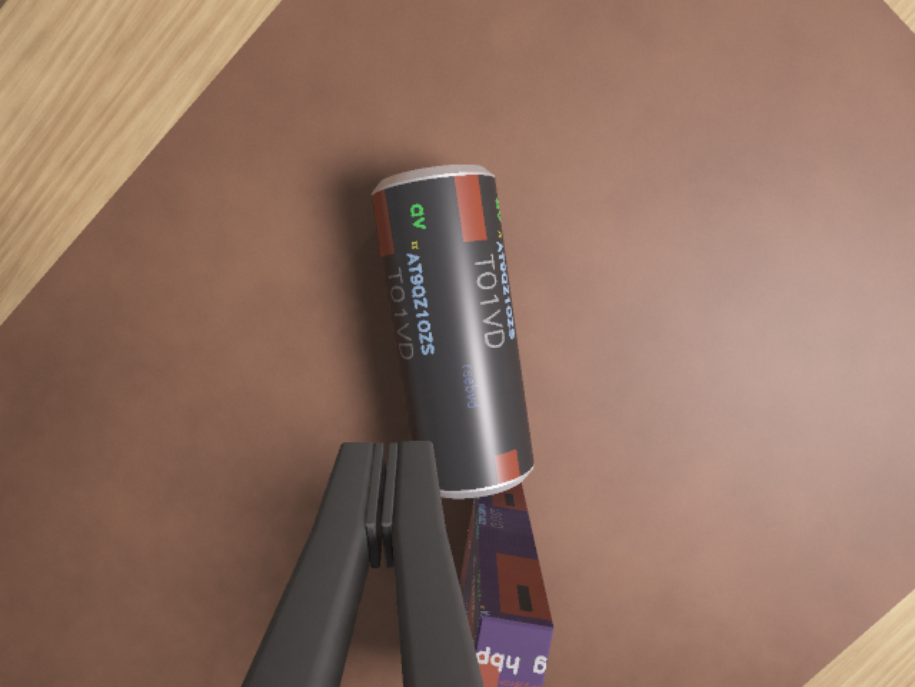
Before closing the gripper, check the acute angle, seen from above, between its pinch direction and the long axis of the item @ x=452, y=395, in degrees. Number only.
82

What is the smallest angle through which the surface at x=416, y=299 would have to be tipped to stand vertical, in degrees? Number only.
63

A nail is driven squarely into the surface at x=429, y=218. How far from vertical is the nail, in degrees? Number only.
4

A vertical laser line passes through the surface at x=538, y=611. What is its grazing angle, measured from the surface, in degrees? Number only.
0

